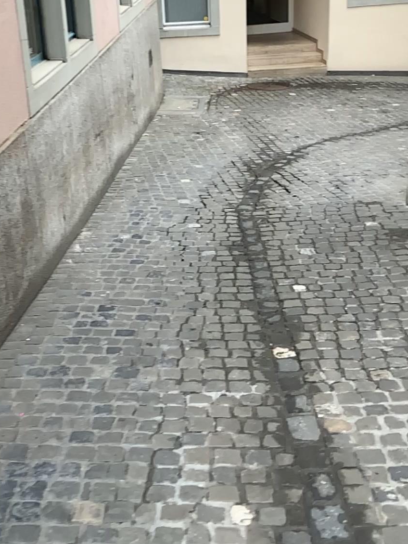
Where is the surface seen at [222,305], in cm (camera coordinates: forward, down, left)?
(422, 18, -10)

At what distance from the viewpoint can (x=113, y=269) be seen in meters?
4.76

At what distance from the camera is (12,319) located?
4.01 meters

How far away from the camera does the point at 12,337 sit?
12.6 feet

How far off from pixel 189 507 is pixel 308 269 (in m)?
2.27

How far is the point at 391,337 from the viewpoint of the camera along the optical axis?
3.75 meters

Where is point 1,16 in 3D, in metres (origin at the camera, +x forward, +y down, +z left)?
(3.67, -1.26, 1.00)

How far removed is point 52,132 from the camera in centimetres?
475

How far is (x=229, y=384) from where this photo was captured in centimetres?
340

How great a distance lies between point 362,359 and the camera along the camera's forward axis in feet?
11.7

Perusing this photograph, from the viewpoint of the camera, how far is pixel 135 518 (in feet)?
8.44

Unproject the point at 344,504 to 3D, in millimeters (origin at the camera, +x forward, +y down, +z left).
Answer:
(2626, 751, -458)

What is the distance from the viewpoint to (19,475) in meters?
2.77
